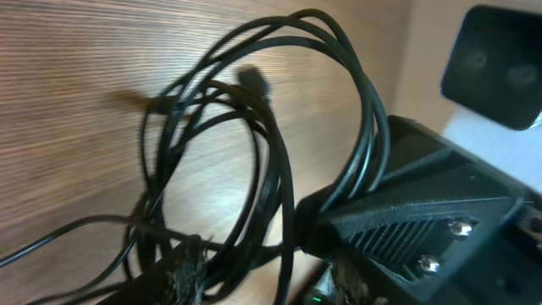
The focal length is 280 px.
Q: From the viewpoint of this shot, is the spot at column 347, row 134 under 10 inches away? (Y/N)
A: N
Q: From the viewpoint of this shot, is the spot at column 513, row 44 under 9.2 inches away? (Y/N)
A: Y
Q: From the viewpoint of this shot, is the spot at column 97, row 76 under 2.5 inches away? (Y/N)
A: N
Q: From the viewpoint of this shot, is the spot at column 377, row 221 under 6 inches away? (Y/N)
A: Y
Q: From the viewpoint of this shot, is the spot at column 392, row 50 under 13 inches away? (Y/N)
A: N
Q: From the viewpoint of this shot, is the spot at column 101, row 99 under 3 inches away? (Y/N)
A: N
